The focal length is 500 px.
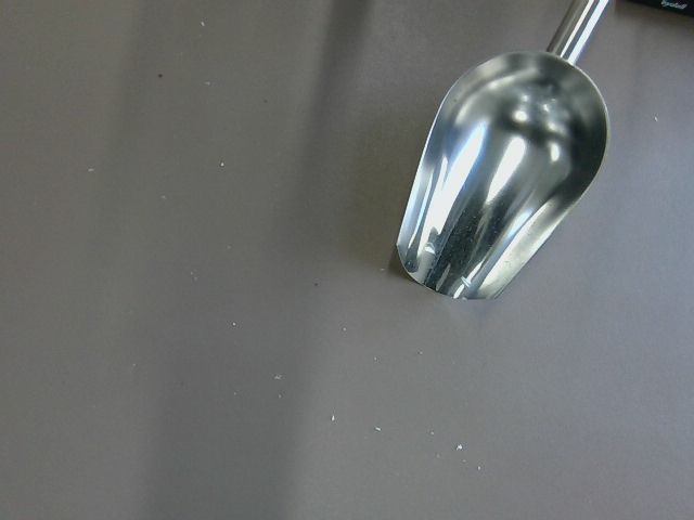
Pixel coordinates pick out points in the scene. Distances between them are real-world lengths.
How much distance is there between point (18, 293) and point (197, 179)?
133 mm

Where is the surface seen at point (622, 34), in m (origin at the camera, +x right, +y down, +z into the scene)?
(0.179, -0.146, 0.326)

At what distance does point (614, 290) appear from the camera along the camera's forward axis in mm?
318

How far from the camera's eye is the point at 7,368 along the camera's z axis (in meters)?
0.314

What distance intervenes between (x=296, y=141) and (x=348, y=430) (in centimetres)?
18.6

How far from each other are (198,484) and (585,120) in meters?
0.316

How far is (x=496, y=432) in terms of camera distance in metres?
0.314

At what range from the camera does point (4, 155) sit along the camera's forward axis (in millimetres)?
319

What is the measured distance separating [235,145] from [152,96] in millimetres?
62

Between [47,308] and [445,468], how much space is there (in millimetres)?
269

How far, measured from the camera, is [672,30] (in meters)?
0.326

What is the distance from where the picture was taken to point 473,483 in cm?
31.2

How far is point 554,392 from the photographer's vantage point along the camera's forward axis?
315 mm

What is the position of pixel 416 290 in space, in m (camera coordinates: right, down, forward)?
(0.043, 0.021, 0.318)

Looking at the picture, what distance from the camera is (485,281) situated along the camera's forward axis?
29.4cm

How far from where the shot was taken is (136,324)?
0.315 meters

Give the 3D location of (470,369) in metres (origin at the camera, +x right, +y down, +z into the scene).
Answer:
(0.077, 0.070, 0.316)

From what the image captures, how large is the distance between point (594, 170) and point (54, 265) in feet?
1.084
